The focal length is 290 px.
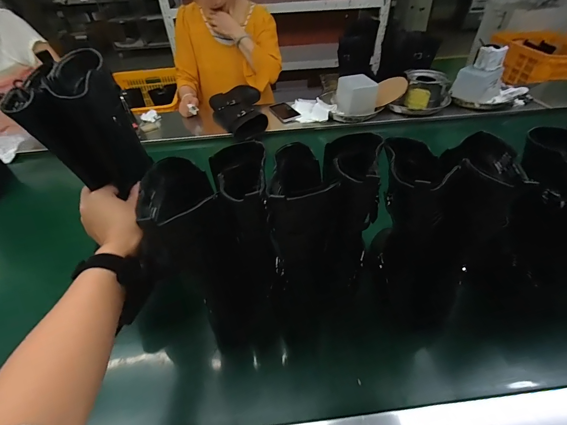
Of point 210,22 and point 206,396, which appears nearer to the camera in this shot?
point 206,396

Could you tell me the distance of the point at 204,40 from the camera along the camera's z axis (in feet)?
3.811

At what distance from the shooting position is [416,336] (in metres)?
0.573

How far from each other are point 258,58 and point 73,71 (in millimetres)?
919

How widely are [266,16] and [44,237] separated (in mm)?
1227

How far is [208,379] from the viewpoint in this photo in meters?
0.617

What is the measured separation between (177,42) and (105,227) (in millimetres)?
1105

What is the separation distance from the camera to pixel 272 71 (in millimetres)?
1188

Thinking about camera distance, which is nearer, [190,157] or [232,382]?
[232,382]

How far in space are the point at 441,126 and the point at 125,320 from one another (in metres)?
1.184

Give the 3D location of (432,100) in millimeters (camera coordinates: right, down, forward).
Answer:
(541, -407, 1036)

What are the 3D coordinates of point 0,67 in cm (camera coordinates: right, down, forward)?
(-102.3, -52.4, 103.4)

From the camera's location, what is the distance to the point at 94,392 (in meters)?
0.266

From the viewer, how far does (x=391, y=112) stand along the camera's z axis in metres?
1.044

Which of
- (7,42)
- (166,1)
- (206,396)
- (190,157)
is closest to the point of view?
(206,396)

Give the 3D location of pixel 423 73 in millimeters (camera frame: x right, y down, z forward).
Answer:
(503, -497, 1026)

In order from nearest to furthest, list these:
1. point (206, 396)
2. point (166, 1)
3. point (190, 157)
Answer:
point (206, 396) → point (190, 157) → point (166, 1)

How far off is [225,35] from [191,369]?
3.780 feet

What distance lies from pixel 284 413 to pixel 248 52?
1.208 metres

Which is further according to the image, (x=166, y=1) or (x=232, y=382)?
(x=166, y=1)

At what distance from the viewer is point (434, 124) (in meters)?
1.093

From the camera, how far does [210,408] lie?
0.606 m

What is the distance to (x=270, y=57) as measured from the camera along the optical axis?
1173mm
